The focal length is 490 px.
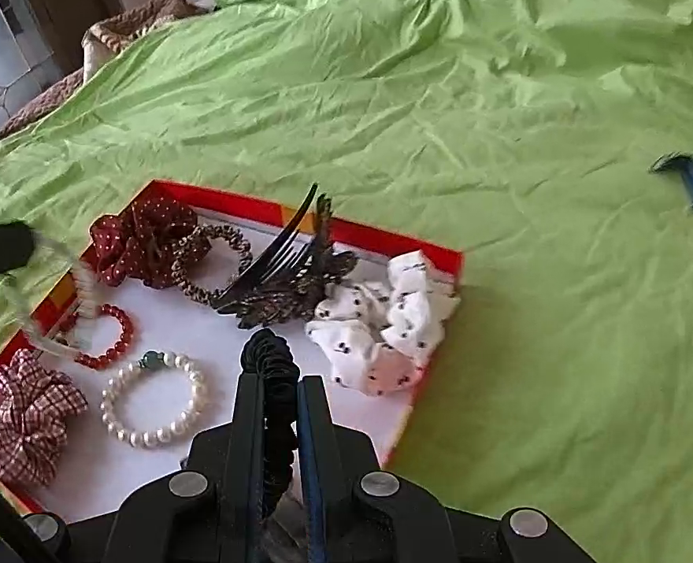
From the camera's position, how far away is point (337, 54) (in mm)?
502

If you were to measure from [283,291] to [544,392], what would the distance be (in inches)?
6.62

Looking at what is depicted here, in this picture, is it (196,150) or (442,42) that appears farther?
(442,42)

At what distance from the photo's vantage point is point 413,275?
263 mm

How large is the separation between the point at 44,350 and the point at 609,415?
37.9 cm

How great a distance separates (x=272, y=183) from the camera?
0.401m

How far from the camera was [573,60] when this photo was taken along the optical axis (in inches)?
17.53

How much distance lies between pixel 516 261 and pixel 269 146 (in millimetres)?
248

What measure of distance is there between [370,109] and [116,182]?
0.856ft

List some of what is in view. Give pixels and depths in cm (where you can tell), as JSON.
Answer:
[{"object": "green sheet", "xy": [557, 51], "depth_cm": 44.9}, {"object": "red bead bracelet", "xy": [113, 338]}, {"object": "dark hair comb", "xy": [282, 272], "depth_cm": 29.3}, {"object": "black ruffled hair band", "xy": [270, 358]}, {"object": "pearl bracelet", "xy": [156, 401]}, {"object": "red-rimmed tray", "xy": [428, 250]}]

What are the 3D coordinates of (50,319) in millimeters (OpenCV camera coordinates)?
(-218, 30, 310)

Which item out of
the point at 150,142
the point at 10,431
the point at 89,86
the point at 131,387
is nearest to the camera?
the point at 10,431

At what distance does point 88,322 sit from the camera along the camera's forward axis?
31.9cm

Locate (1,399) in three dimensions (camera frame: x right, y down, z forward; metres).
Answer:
(-0.239, 0.088, 0.271)

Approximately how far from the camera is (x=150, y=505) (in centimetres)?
6.3

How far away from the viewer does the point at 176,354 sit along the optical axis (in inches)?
11.66

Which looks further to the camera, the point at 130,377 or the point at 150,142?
the point at 150,142

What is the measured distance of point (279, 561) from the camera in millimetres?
179
